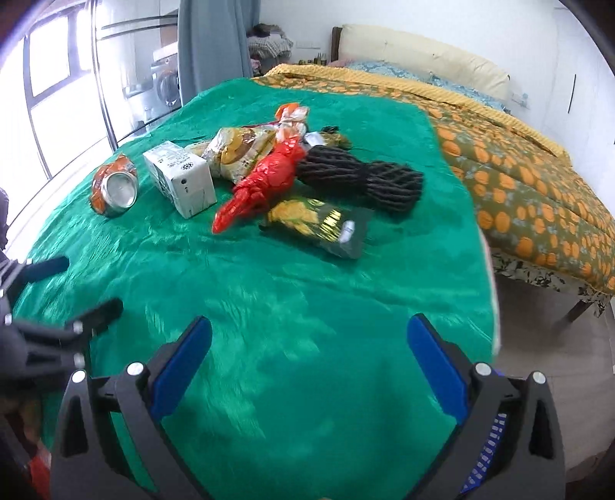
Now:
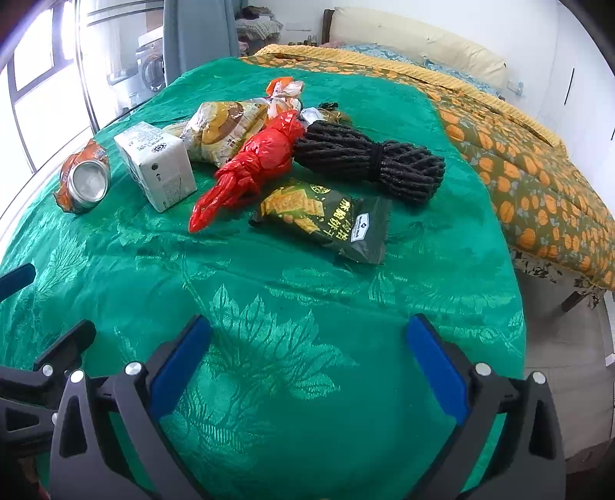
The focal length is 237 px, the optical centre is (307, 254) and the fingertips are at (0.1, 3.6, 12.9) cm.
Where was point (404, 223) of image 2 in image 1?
[386, 229]
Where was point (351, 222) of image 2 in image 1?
[340, 227]
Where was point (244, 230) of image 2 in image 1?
[254, 233]
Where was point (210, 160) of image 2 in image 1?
[227, 177]
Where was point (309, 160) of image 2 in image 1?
[308, 178]
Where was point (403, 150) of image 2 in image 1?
[386, 168]
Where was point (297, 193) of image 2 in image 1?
[297, 205]
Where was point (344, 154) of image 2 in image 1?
[336, 173]
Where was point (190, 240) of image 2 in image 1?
[211, 240]
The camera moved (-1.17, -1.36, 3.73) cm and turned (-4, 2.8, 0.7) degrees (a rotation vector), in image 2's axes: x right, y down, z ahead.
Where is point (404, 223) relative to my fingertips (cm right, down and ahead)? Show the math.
In image 1: (386, 229)
Lens distortion: too large to triangulate
Estimated depth ≈ 15.8 cm
Right of the camera ≈ 7.0 cm
Down from the camera ≈ -2.2 cm
From the fingertips = (right, down, depth) − fingertips = (7.0, -2.2, 15.8) − (0.1, 3.6, 12.9) = (6.9, -5.8, 2.9) cm
If I closed now, would that point be between the fingertips? no
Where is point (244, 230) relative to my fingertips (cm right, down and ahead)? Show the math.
In image 1: (254, 233)
Lens distortion: small
With the camera's turn undone = (254, 233) rotated by (4, -2.8, -0.7) degrees = (241, 217)
Parallax in y = 217 − 230 = -13 px
Pixels from centre = 217 − 254 = -37 px
Depth = (focal length × move down − pixels from centre × move ahead) ÷ parallax = (237 × (-1.36) − (-37) × 3.73) ÷ (-13) = (-322.32 − (-138.01)) ÷ (-13) = -184.31 ÷ (-13) = 14.2 cm
Right of the camera = (x − centre x) × depth ÷ focal length = (244 − 307) × 14.2 ÷ 237 = -3.8 cm
Down from the camera = (y − centre y) × depth ÷ focal length = (230 − 254) × 14.2 ÷ 237 = -1.4 cm
From the fingertips = (right, down, depth) − fingertips = (-3.8, -1.4, 14.2) − (0.1, 3.6, 12.9) = (-3.9, -5.0, 1.3) cm
If I closed now, would that point be between the fingertips? no
